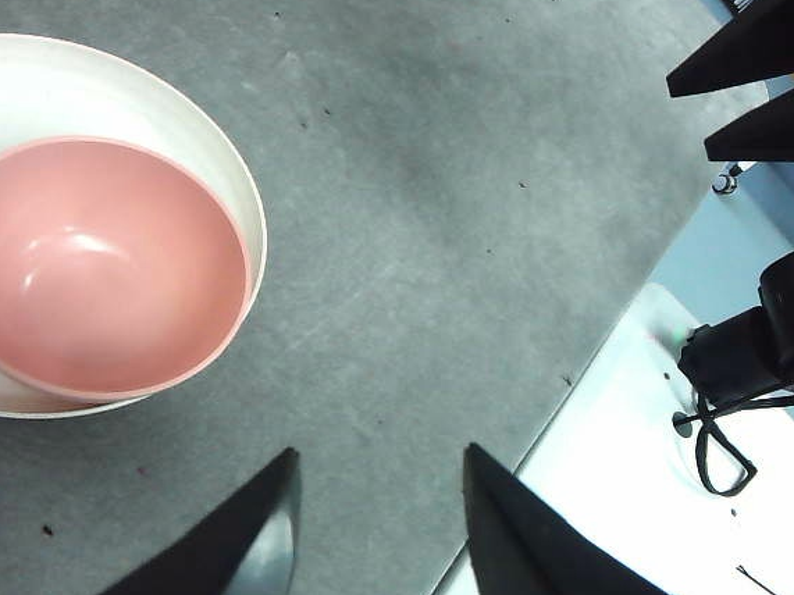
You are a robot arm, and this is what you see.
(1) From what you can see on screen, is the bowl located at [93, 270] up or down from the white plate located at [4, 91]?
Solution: down
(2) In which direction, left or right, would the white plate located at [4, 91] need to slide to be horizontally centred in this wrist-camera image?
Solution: right
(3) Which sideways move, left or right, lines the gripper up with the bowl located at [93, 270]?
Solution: left
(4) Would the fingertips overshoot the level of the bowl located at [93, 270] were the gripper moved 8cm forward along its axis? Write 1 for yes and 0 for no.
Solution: 0
